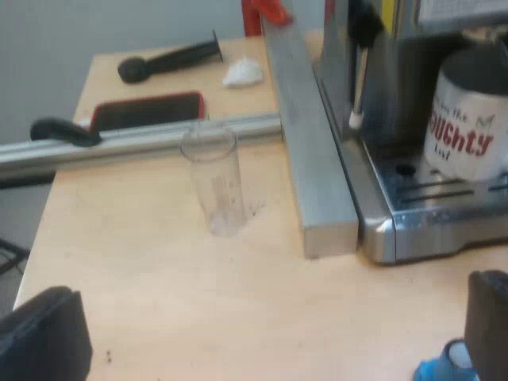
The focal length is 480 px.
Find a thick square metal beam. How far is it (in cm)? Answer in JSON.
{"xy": [306, 143], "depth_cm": 51.1}
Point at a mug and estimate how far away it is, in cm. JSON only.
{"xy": [468, 120], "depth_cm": 39.7}
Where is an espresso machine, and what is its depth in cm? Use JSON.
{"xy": [381, 159], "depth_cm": 47.4}
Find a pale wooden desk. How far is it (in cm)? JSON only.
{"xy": [159, 270], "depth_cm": 47.3}
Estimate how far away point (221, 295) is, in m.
0.446
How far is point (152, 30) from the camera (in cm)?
103.2
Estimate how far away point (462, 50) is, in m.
0.431
